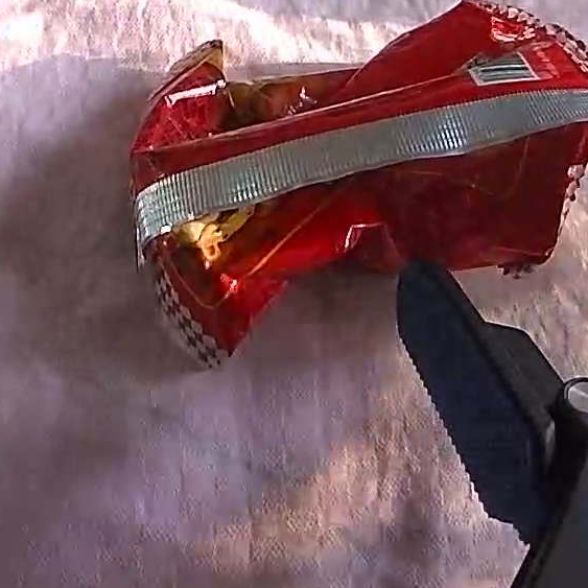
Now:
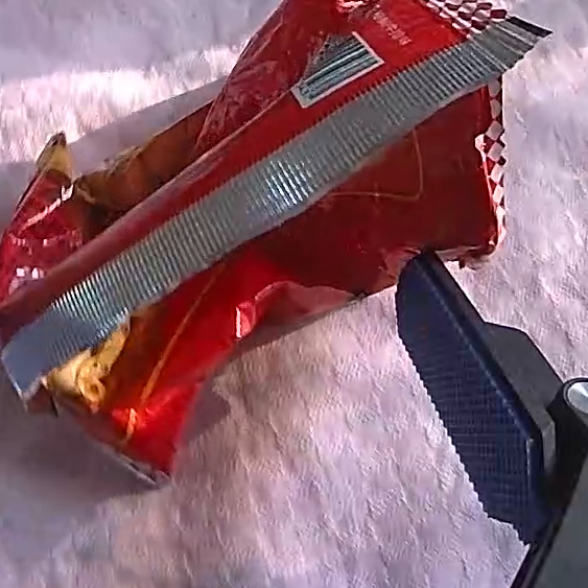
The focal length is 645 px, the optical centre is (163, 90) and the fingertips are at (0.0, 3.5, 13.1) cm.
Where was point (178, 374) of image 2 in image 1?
[279, 266]
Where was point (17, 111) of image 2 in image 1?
[162, 9]
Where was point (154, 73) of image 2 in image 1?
[283, 22]
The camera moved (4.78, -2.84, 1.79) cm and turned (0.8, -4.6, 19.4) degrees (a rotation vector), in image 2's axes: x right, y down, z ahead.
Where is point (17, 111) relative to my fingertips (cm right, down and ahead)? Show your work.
Same point in image 1: (162, 9)
Lens distortion: small
Corrected for the turn = (162, 9) rotated by (-0.8, 4.6, -19.4) degrees = (187, 14)
Parallax in x = 187 - 17 = 170 px
Pixels from centre = 187 - 163 = 24 px
Depth = (focal length * move right - pixels from centre * move ahead) / parallax = (645 * 4.78 - 24 * 1.79) / 170 = (3083.1 - 42.96) / 170 = 3040.14 / 170 = 17.9 cm
Right of the camera = (x - centre x) * depth / focal length = (17 - 163) * 17.9 / 645 = -4.1 cm
Down from the camera = (y - centre y) * depth / focal length = (111 - 90) * 17.9 / 645 = 0.6 cm
From the fingertips = (right, down, depth) - fingertips = (-4.1, 0.6, 17.9) - (0.0, 3.5, 13.1) = (-4.1, -2.9, 4.8) cm
If I closed now, would that point be between the fingertips? no
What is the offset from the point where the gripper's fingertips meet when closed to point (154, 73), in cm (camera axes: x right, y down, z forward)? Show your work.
Same point in image 1: (283, 22)
Lens distortion: small
Corrected for the turn = (283, 22) rotated by (-0.8, 4.6, -19.4) degrees = (308, -15)
Parallax in x = 308 - 154 = 154 px
Pixels from centre = 308 - 163 = 145 px
Depth = (focal length * move right - pixels from centre * move ahead) / parallax = (645 * 4.78 - 145 * 1.79) / 154 = (3083.1 - 259.55) / 154 = 2823.55 / 154 = 18.3 cm
Right of the camera = (x - centre x) * depth / focal length = (154 - 163) * 18.3 / 645 = -0.3 cm
Down from the camera = (y - centre y) * depth / focal length = (73 - 90) * 18.3 / 645 = -0.5 cm
From the fingertips = (right, down, depth) - fingertips = (-0.3, -0.5, 18.3) - (0.0, 3.5, 13.1) = (-0.3, -4.0, 5.2) cm
If I closed now, would that point be between the fingertips? no
